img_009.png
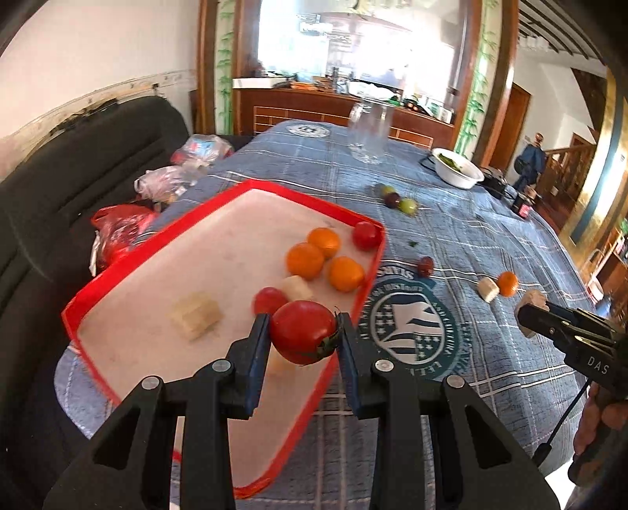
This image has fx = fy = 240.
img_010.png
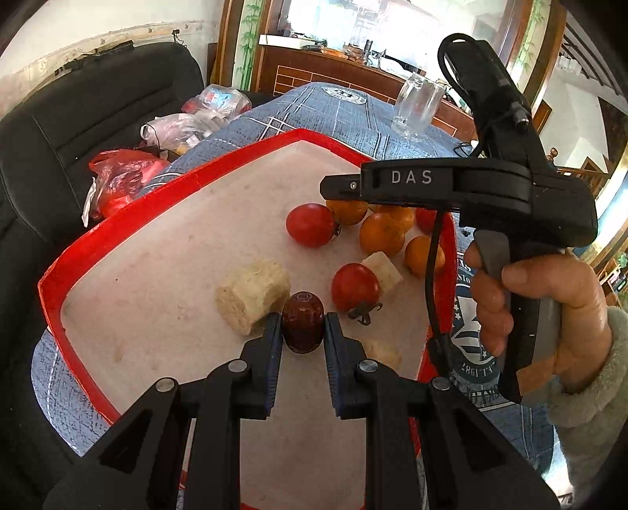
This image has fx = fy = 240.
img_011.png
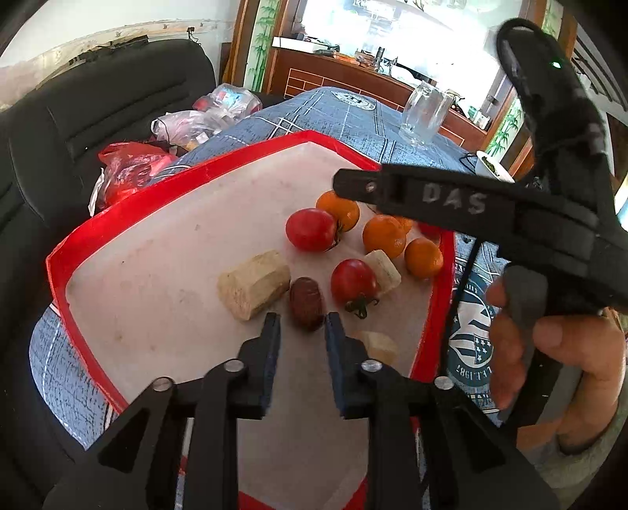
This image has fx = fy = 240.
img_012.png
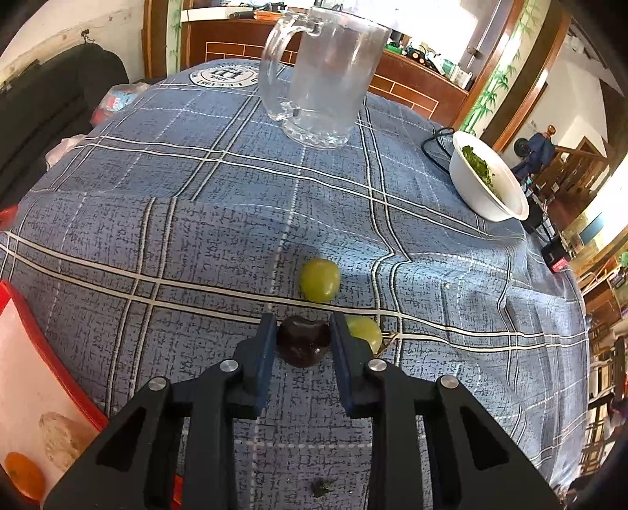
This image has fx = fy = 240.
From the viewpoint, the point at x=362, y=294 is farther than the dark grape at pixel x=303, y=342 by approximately 39mm.
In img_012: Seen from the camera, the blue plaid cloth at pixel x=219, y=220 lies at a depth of 138mm.
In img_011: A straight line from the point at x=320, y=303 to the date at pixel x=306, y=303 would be 8mm long.
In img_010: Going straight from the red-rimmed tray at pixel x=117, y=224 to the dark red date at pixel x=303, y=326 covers 125mm.
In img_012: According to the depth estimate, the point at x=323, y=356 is 119mm from the camera.
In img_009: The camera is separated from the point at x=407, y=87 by 1019mm.
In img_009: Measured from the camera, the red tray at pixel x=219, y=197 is 285mm away.
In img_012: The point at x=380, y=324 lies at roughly 145mm from the camera.
